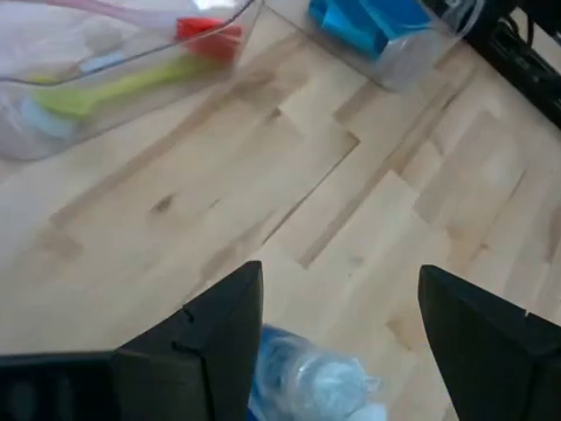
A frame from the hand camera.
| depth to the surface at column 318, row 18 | 48 centimetres |
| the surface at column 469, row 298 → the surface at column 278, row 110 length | 37 centimetres |
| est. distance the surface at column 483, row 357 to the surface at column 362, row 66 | 48 centimetres |
